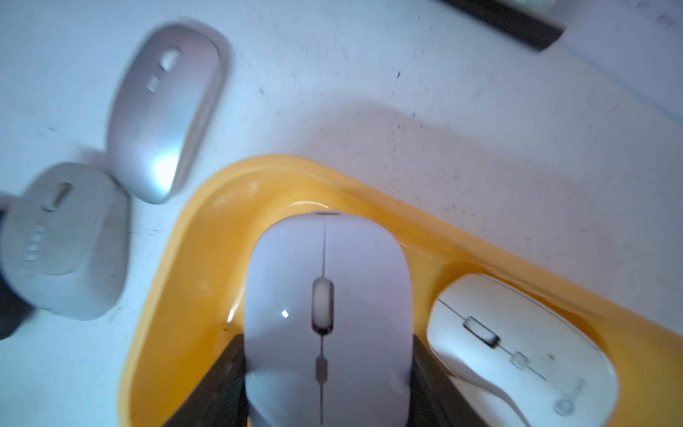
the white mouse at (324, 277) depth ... 3.0 inches
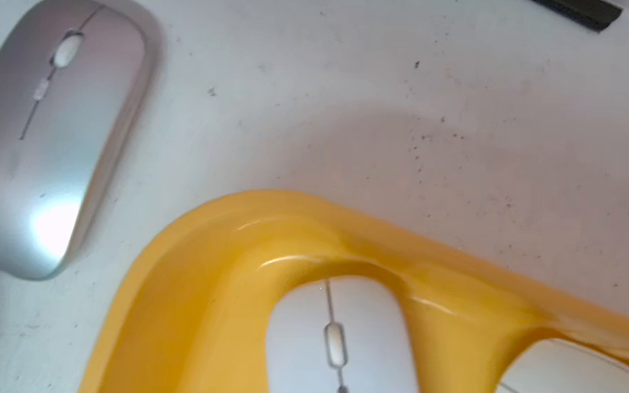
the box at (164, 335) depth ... 7.1 inches
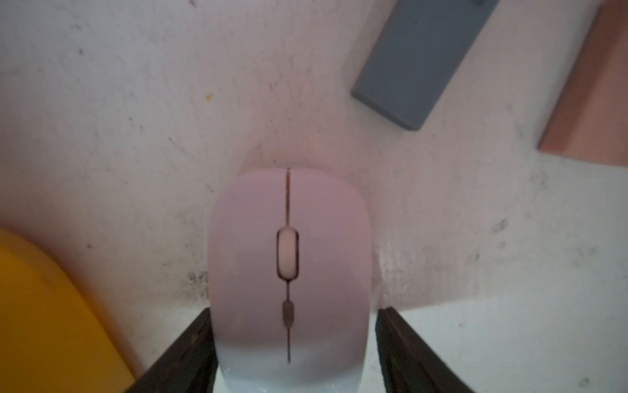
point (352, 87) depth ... 2.8 inches
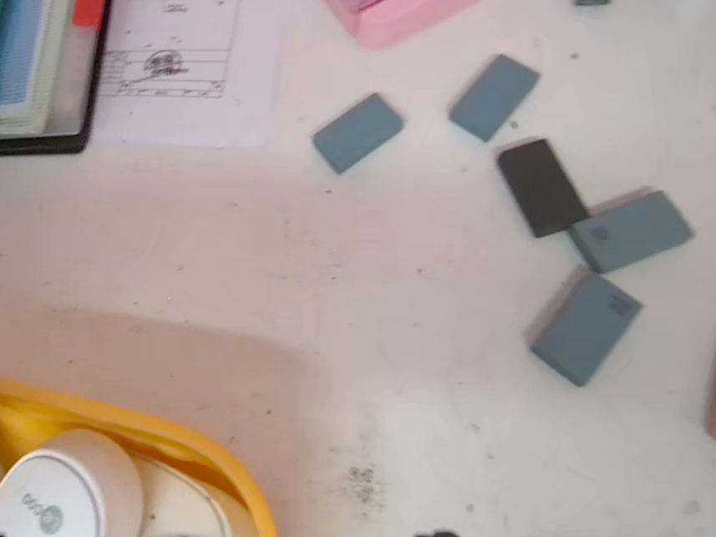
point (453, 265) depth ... 12.3 inches
